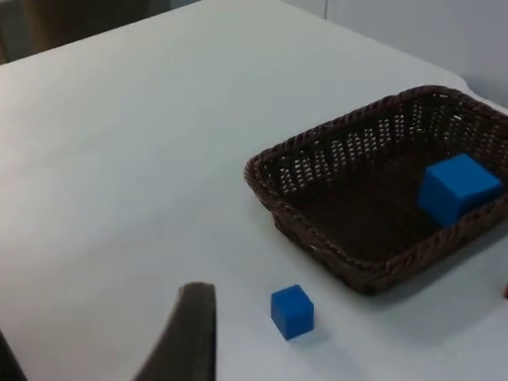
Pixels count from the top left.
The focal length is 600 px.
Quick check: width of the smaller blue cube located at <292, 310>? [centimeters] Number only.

3.9

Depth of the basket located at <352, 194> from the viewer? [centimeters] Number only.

65.3

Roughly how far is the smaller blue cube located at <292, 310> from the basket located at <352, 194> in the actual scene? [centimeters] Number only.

19.1

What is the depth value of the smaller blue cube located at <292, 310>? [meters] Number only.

0.510

